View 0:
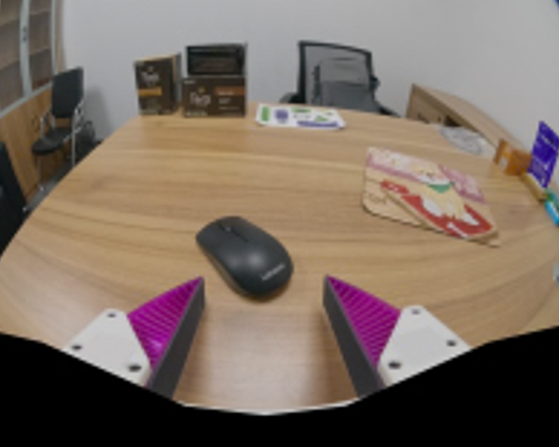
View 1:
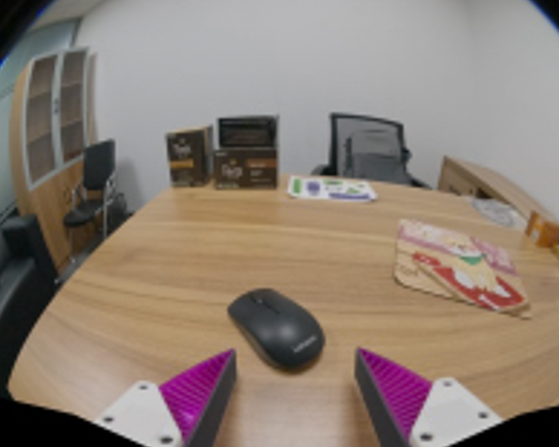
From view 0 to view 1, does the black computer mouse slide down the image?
yes
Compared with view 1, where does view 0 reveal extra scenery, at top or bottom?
bottom
